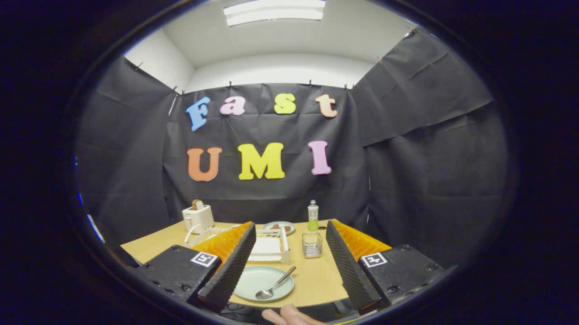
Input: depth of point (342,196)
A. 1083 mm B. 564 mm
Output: A.
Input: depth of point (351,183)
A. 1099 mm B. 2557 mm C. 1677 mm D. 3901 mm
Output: A.
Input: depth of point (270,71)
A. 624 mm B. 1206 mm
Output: B.
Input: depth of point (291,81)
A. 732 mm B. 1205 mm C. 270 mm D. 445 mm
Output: B.
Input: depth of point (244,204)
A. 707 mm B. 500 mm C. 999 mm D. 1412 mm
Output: C.
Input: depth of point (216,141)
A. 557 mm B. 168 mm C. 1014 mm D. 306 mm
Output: C.
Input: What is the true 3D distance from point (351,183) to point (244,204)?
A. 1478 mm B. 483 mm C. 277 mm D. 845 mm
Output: D.
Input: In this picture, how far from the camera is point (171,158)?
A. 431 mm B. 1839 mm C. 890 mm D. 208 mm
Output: C.
